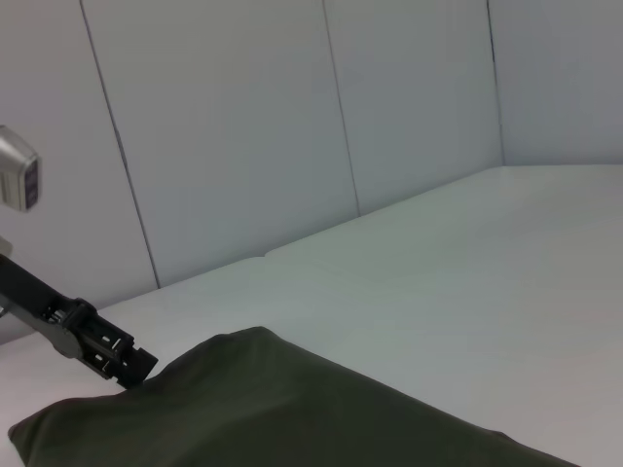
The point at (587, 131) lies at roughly 1066 millimeters from the camera.
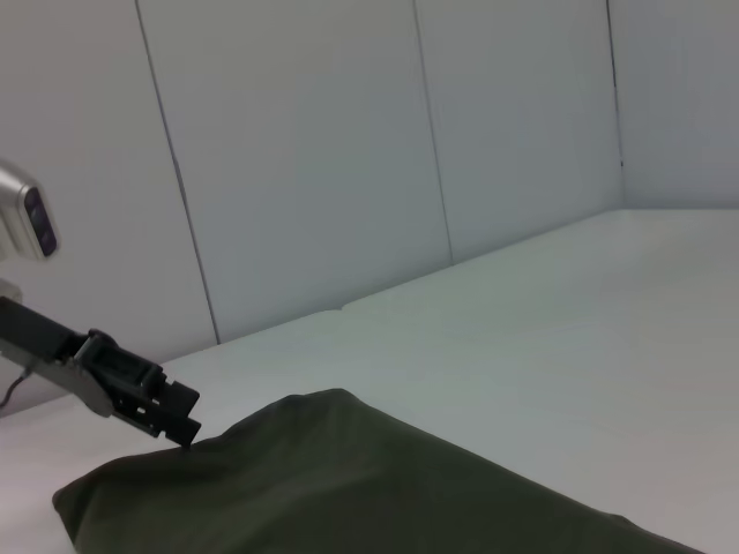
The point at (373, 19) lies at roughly 951 millimeters from the camera.
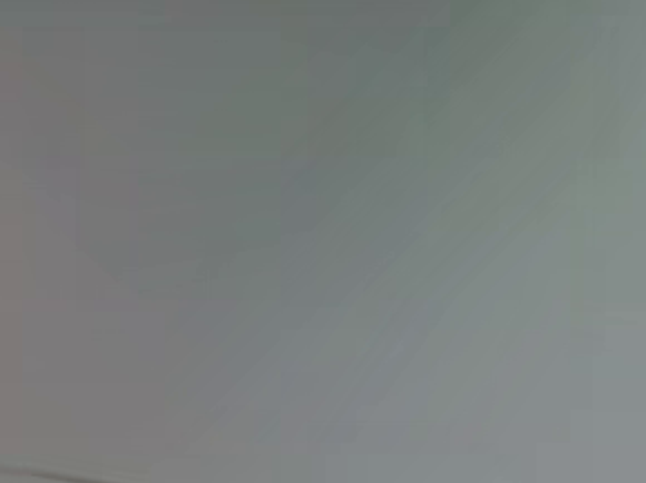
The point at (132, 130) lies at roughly 617 millimeters from the camera.
